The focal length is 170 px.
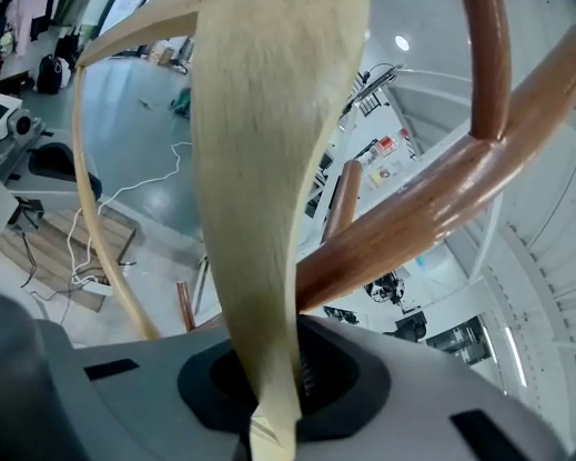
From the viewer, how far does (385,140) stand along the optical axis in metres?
0.46

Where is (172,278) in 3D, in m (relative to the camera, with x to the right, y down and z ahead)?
(-0.979, 0.408, 1.237)

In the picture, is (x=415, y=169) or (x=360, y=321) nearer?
(x=415, y=169)

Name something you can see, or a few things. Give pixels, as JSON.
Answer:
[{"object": "hanger", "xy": [259, 162]}]

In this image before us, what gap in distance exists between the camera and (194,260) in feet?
4.73

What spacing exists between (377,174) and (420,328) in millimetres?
2686

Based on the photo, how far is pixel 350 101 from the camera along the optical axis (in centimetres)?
59.2

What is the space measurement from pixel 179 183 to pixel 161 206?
1.068 feet

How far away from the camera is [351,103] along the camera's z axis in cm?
59.1

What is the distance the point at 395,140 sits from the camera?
1.455 ft

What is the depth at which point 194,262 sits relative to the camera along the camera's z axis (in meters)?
1.43

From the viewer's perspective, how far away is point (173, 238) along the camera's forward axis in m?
1.24

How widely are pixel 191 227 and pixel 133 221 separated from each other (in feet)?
1.56

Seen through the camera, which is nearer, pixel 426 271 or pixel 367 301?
pixel 367 301

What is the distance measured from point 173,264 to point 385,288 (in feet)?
5.80

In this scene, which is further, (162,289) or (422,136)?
(162,289)

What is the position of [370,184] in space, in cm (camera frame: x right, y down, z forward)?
(23.1, -12.8, 43.4)

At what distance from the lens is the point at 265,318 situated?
6.2cm
